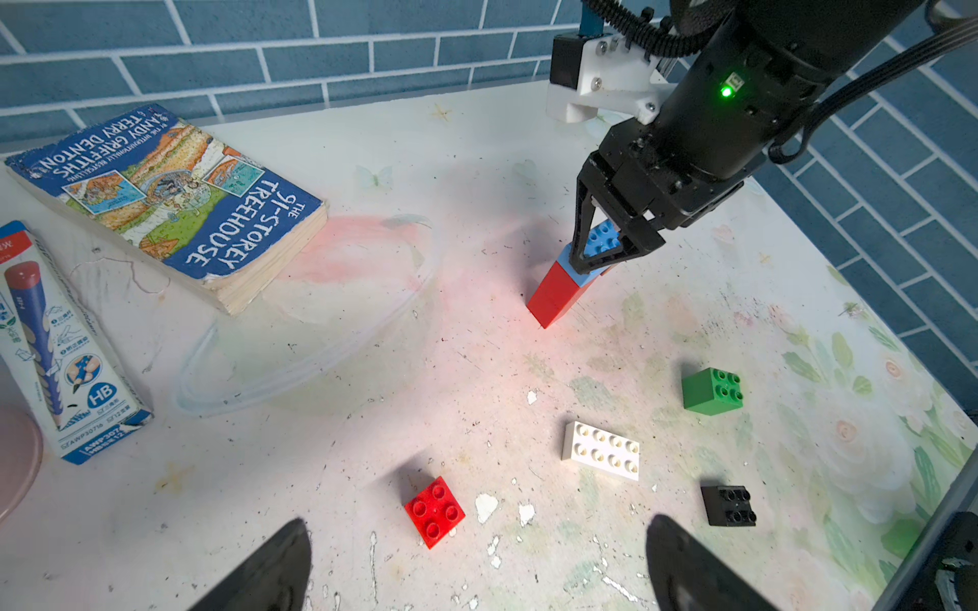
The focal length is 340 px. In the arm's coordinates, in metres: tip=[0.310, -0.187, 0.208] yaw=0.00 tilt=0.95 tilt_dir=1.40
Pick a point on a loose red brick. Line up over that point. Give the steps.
Loose red brick: at (435, 510)
Going straight down, the gripper lands at: (424, 515)
Offset right in the image: about 0.007 m
Offset up in the image: about 0.003 m
Image right, in the arm's axes = (cos(yaw), sin(yaw)) = (cos(0.00), sin(0.00)) = (1.000, 0.000)
Image up, in the arm's axes = (-sin(yaw), cos(yaw)) = (0.000, 1.000)
Move = offset right * image right + offset up * image up = 0.007 * (1.000, 0.000) + 0.003 * (0.000, 1.000) = (0.007, 0.003) m
Target = tip + move = (0.310, -0.187) + (0.007, 0.003) = (0.317, -0.184) m
Length of the move = sqrt(0.007^2 + 0.003^2) = 0.008 m
Lined up to begin with (within 0.02 m)? 0.008 < 0.02, so yes
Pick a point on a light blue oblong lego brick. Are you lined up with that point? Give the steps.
Light blue oblong lego brick: at (600, 241)
Going straight down, the gripper lands at: (424, 515)
Offset right in the image: about 0.109 m
Offset up in the image: about 0.167 m
Image right, in the arm's axes = (cos(yaw), sin(yaw)) = (cos(0.00), sin(0.00)) = (1.000, 0.000)
Image up, in the arm's axes = (-sin(yaw), cos(yaw)) = (0.000, 1.000)
Move = offset right * image right + offset up * image up = 0.109 * (1.000, 0.000) + 0.167 * (0.000, 1.000) = (0.109, 0.167) m
Target = tip + move = (0.310, -0.187) + (0.109, 0.167) = (0.419, -0.020) m
Length of the move = sqrt(0.109^2 + 0.167^2) = 0.199 m
Lined up (within 0.02 m)? 0.199 >= 0.02, so no
